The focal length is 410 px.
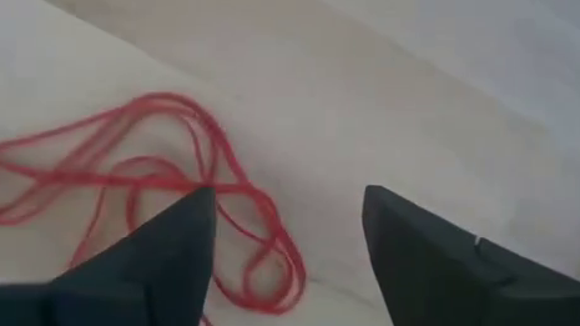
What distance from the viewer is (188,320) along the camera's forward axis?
7.7cm

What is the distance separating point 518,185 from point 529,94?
0.037m

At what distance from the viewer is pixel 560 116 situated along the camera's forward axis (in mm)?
175

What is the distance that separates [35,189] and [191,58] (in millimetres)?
70

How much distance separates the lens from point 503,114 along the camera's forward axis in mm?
169

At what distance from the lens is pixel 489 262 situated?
0.069 metres

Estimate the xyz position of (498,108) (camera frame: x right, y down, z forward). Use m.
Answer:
(0.083, -0.022, 0.169)

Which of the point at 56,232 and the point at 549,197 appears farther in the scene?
the point at 549,197

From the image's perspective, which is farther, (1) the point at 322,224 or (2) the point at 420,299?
(1) the point at 322,224

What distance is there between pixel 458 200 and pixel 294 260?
0.069 meters

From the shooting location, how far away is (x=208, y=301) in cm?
14.4

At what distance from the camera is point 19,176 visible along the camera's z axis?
0.130 meters

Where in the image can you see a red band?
[112, 180]

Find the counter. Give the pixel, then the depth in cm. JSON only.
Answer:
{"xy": [457, 68], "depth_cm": 16.5}

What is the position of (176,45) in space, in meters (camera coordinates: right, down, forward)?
(-0.041, -0.042, 0.141)

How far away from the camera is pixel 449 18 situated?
164 mm

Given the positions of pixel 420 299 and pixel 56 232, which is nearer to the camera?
pixel 420 299

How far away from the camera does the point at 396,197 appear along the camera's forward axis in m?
0.099
